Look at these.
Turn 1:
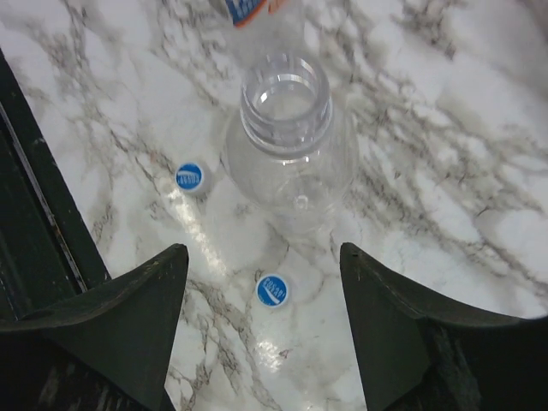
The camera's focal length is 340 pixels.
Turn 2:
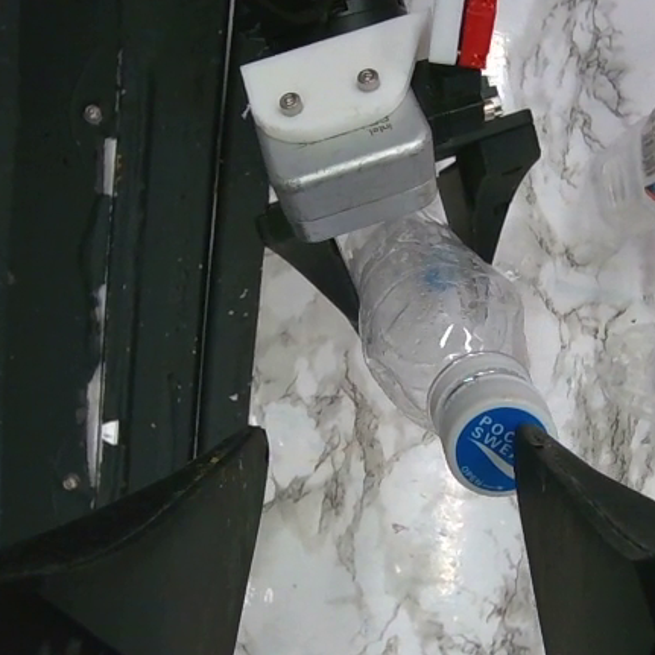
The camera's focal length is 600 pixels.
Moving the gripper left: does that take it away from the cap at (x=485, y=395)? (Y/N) Y
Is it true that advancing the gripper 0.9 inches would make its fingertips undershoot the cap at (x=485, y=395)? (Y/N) N
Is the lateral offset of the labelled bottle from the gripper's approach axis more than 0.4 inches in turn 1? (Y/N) Y
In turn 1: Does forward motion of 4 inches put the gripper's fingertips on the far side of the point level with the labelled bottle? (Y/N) N
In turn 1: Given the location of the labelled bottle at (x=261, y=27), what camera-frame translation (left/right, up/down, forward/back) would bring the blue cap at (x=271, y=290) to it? 0.3 inches to the left; 8.0 inches up; 1.2 inches back
